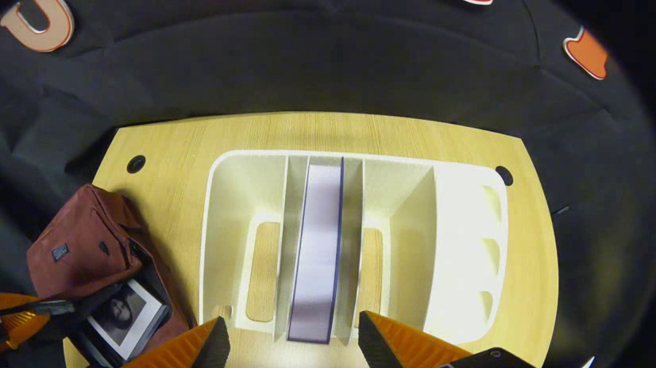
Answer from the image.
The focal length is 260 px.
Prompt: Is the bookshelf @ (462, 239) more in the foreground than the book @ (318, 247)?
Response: no

